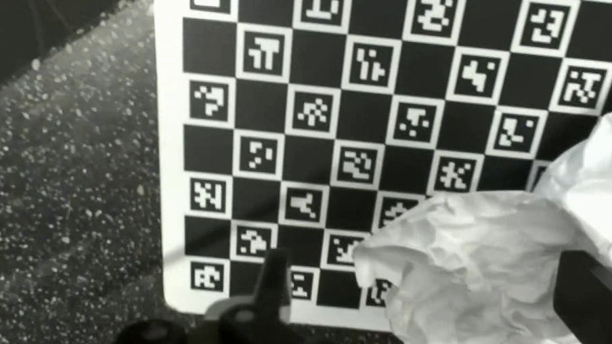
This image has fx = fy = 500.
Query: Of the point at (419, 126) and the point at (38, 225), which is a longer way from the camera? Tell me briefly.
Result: Looks like the point at (38, 225).
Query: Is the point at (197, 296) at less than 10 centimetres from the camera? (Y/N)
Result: N
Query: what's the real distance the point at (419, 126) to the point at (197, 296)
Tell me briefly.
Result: Looks like 12.5 centimetres.
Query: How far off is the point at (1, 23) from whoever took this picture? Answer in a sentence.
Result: I'd say 20.4 centimetres.
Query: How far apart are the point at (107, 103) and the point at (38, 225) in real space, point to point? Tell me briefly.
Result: About 7.3 centimetres apart.
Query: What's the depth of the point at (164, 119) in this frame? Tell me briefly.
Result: About 19.8 centimetres.
